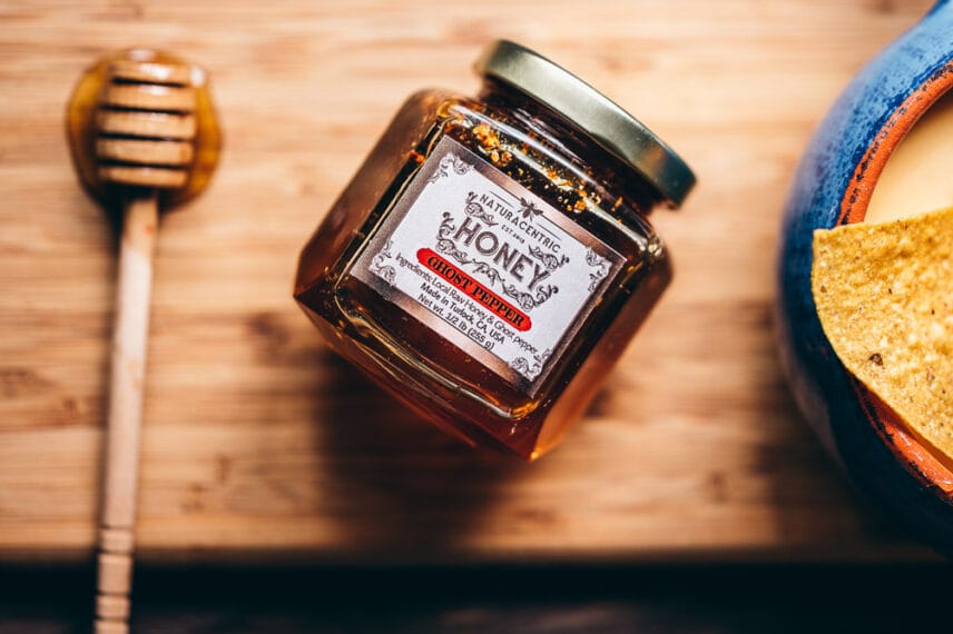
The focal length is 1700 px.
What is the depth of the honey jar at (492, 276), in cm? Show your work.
Opposite edges: (605, 95), (395, 397)
Actual size ≈ 8.4 cm
Size in the image = sqrt((605 - 395)^2 + (397 - 95)^2) = 368 px
Depth = focal length * actual size / size in the image = 1700 * 8.4 / 368 = 38.8 cm
